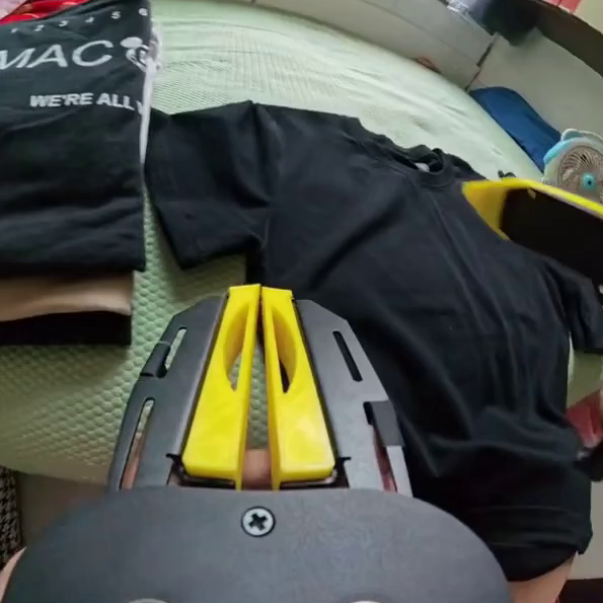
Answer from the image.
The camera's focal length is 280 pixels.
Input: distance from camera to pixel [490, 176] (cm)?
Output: It's roughly 48.5cm from the lens.
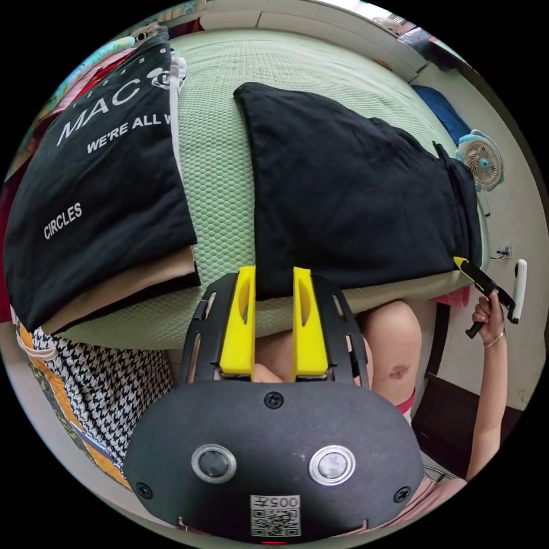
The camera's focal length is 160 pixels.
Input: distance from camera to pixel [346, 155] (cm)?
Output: It's roughly 17.0cm from the lens.
